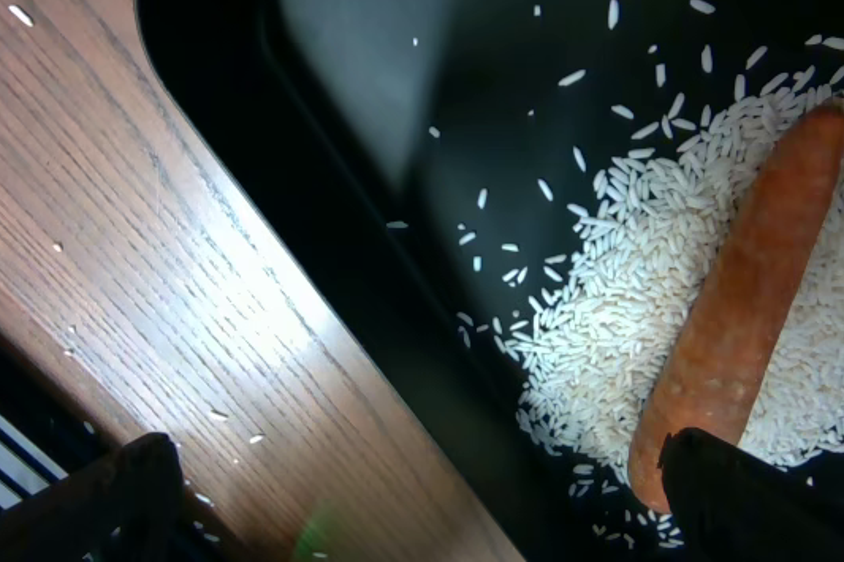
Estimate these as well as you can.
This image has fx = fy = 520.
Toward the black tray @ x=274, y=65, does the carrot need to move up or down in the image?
up
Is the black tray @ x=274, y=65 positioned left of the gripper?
Yes.
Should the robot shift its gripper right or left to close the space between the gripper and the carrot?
right
